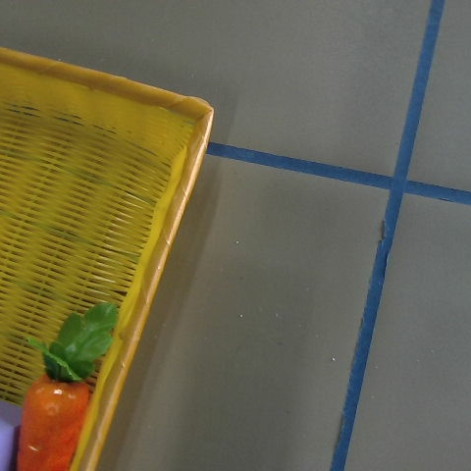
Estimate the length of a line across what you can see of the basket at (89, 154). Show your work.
Physical size: about 25.8 cm
Edge pixels: (7, 399), (98, 72)
Size in pixels = sqrt((98 - 7)^2 + (399 - 72)^2) = 339 px
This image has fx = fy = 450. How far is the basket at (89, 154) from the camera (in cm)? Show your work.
Depth = focal length * physical size / size in pixels = 450 * 25.8 / 339 = 34.2 cm
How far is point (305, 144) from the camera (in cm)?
35.9
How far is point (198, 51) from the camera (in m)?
0.37
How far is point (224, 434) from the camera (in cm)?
34.6
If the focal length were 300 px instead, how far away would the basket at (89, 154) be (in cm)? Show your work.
Depth = focal length * physical size / size in pixels = 300 * 25.8 / 339 = 22.8 cm
